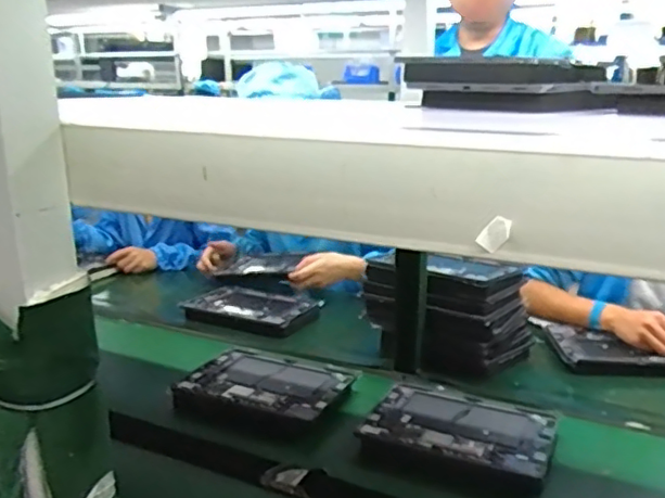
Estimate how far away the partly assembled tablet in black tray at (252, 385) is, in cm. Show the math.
Edge pixels: (171, 393), (355, 377)
True size ≈ 29.8 cm
Size in the image = √((355 − 171)² + (393 − 377)²) = 185 px
Focal length ≈ 620 px
Depth = focal length × true size ÷ size in the image = 620 × 29.8 ÷ 185 = 99.9 cm
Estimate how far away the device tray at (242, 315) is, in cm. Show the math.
Edge pixels: (183, 302), (314, 319)
True size ≈ 28.8 cm
Size in the image = √((314 − 183)² + (319 − 302)²) = 132 px
Depth = focal length × true size ÷ size in the image = 620 × 28.8 ÷ 132 = 135.3 cm
